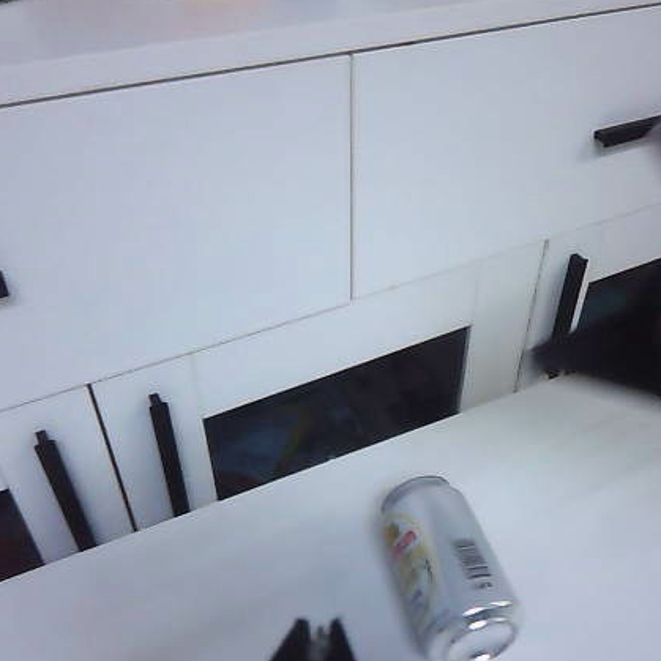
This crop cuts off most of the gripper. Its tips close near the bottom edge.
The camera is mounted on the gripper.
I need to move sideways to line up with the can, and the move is 5.0 cm to the right.
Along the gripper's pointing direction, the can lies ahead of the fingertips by 24.2 cm.
